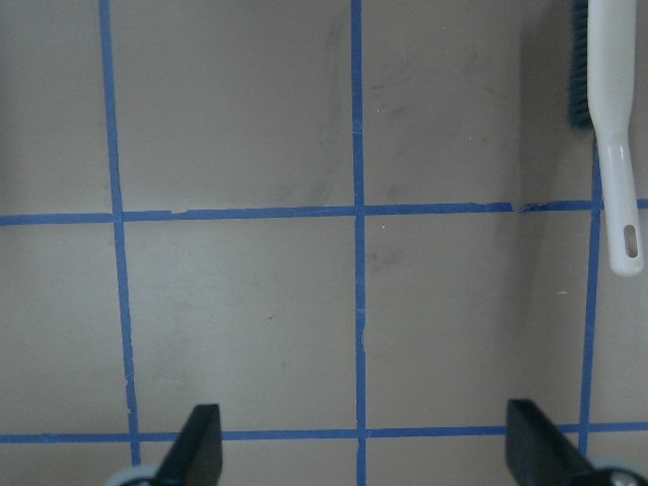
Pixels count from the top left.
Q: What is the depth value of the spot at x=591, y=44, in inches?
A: It's roughly 16.0 inches from the lens.
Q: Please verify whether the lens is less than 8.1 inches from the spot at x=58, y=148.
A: No
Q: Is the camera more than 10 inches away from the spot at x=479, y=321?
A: Yes
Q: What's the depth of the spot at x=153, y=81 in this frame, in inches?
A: I'd estimate 18.0 inches.
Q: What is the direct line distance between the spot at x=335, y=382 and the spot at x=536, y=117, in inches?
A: approx 13.3 inches
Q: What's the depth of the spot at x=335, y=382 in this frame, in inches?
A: The depth is 19.5 inches.
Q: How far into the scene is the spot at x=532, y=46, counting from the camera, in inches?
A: I'd estimate 17.8 inches.
